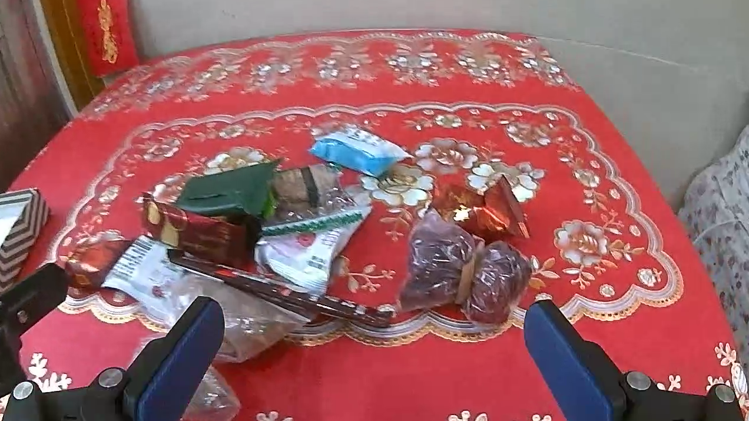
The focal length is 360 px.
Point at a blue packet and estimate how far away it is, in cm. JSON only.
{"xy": [358, 149], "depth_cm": 29.7}
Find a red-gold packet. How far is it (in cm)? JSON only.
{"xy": [481, 206], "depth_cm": 23.5}
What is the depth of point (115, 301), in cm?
21.9
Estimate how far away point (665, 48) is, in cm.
56.8
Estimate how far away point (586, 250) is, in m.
0.239
